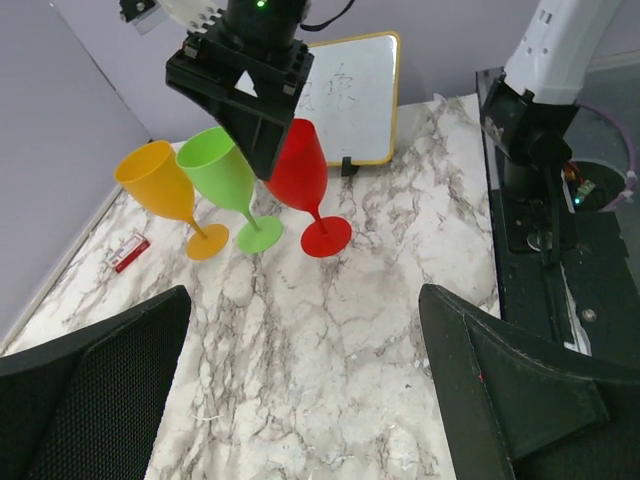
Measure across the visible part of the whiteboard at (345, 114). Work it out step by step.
Real size ≈ 19.5 cm
Edges: (343, 156), (349, 38)
Apparent size = √((349 - 343)² + (156 - 38)²) = 118 px
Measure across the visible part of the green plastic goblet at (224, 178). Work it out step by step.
Real size ≈ 18.2 cm
Edges: (194, 137), (273, 244)
Apparent size = √((273 - 194)² + (244 - 137)²) = 133 px
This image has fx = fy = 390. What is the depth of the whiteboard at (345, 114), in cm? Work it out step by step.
Depth = focal length × real size / apparent size = 390 × 19.5 / 118 = 64.4 cm
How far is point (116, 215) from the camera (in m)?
0.757
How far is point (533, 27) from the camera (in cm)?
36.1
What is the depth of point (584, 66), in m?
0.356
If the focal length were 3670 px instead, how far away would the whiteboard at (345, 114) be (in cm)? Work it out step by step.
Depth = focal length × real size / apparent size = 3670 × 19.5 / 118 = 606.5 cm
